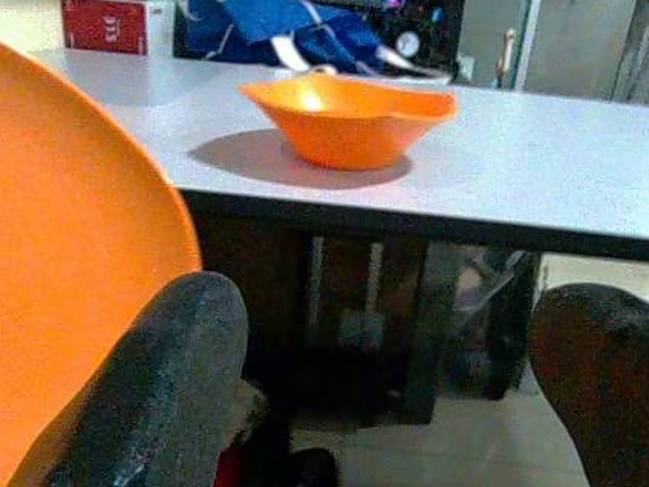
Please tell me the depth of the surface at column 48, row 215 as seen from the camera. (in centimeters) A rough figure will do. 23 centimeters.
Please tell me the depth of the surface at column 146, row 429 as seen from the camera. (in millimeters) 63 millimeters.
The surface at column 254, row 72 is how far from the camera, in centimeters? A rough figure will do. 98 centimeters.
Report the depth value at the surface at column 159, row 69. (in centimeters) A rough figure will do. 95 centimeters.
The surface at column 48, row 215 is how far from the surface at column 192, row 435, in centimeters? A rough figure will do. 19 centimeters.
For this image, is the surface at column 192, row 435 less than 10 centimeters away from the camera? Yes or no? Yes.
